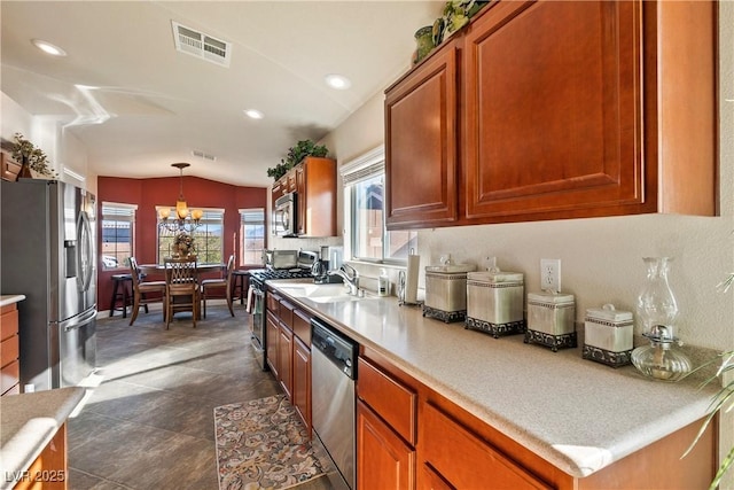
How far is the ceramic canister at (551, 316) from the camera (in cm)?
118.2
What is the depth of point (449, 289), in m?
1.596
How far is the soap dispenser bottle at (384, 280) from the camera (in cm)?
240.2
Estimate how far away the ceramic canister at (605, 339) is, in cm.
100.8
